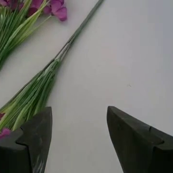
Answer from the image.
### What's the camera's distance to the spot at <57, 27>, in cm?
Estimated at 23.5 cm.

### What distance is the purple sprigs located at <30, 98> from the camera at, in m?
The purple sprigs located at <30, 98> sits about 0.205 m away.

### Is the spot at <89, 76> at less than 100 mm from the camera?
no

